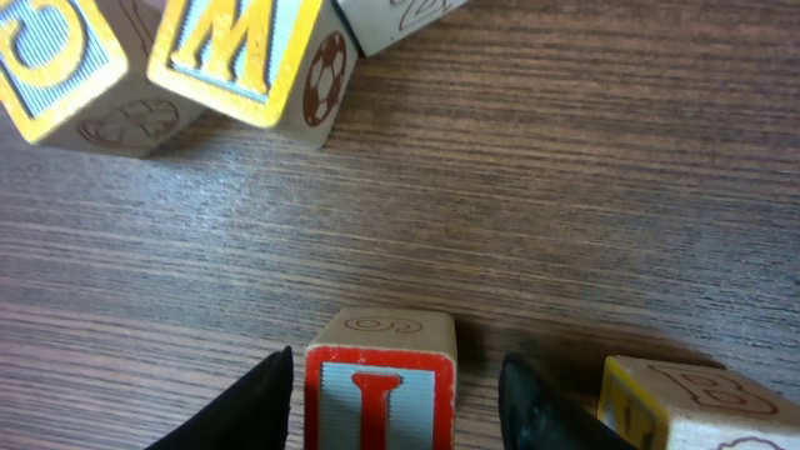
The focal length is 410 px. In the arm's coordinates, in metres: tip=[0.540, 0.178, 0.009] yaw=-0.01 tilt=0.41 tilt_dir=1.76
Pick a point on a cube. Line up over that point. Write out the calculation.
Cube: at (381, 366)
Where the gripper would land: (395, 372)
Offset right in the picture ≈ -0.001 m
Offset up in the picture ≈ 0.007 m
Picture right, in the arm's axes = (cos(yaw), sin(yaw)) = (cos(-0.01), sin(-0.01)) = (1.000, -0.010)
Picture up, in the arm's axes = (-sin(yaw), cos(yaw)) = (0.010, 1.000)
Move = offset right × picture right + offset up × picture up = -0.001 × (1.000, -0.010) + 0.007 × (0.010, 1.000) = (-0.001, 0.007) m
New position = tip + move = (0.540, 0.178) + (-0.001, 0.007) = (0.539, 0.185) m
Distance to move = √((-0.001)² + 0.007²) = 0.007 m
Lined up already (within 0.02 m)? 0.007 < 0.02, so yes
